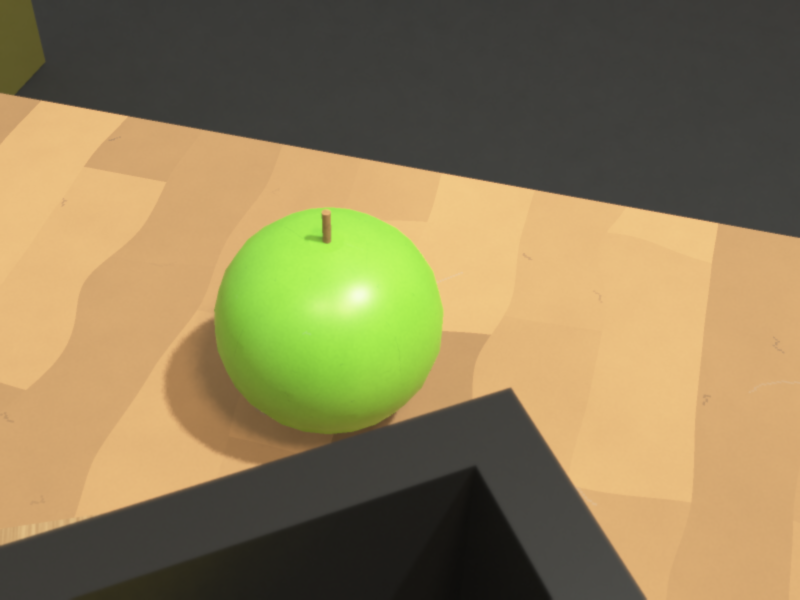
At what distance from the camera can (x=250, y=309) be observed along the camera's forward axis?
0.293 meters

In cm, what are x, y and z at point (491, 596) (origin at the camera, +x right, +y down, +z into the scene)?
(1.5, 4.9, 18.1)

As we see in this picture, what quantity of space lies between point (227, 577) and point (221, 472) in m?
0.155

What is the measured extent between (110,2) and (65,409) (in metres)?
1.526

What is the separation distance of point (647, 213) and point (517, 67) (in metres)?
1.255

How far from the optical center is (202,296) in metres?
0.369

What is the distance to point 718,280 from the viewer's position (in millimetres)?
380

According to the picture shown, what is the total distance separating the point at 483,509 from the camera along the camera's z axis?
0.567 feet

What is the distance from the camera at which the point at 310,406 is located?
0.970ft

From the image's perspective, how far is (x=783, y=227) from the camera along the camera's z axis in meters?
1.367

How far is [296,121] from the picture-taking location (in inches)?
59.32

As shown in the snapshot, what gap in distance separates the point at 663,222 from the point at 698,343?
6.2 cm

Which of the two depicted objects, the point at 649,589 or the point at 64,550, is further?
the point at 649,589

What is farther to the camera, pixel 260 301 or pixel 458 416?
pixel 260 301

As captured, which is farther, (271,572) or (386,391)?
(386,391)

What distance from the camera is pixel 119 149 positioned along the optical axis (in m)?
0.427

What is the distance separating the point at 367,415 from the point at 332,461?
0.434ft

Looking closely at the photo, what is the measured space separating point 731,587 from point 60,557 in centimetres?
19.8

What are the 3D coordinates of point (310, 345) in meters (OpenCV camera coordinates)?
(-0.024, 0.012, 0.287)

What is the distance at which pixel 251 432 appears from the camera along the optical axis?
327 mm

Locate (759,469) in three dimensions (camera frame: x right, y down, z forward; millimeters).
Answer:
(106, 50, 322)
